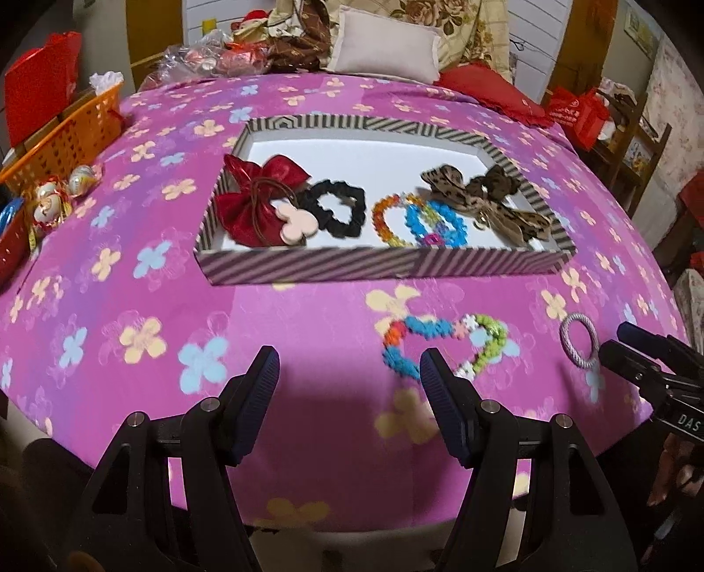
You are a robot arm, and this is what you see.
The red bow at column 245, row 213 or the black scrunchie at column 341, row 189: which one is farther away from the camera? the black scrunchie
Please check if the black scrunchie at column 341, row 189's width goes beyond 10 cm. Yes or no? no
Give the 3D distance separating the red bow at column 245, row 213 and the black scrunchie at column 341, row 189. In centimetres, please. 9 cm
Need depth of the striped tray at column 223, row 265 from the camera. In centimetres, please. 16 cm
